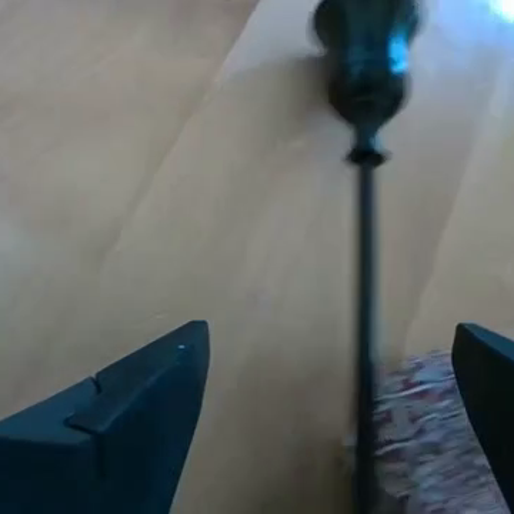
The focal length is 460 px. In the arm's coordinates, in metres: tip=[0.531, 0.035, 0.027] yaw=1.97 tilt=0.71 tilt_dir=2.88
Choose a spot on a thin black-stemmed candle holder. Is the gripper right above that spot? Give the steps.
Thin black-stemmed candle holder: at (367, 243)
Spot straight below the gripper: (281, 343)
Gap right in the image ≈ 0.014 m
Gap up in the image ≈ 0.026 m
Image right, in the arm's axes = (cos(yaw), sin(yaw)) = (cos(1.97), sin(1.97)) = (-0.389, 0.921)
Image up, in the arm's axes = (-sin(yaw), cos(yaw)) = (-0.921, -0.389)
Move = gap right · image right + gap up · image up = 0.014 · (-0.389, 0.921) + 0.026 · (-0.921, -0.389) = (-0.029, 0.003) m
Goal = tip + move = (0.531, 0.035) + (-0.029, 0.003) = (0.502, 0.038) m
Length of the move = √((-0.029)² + 0.003²) = 0.029 m
Lined up (within 0.02 m)? 0.029 ≥ 0.02, so no
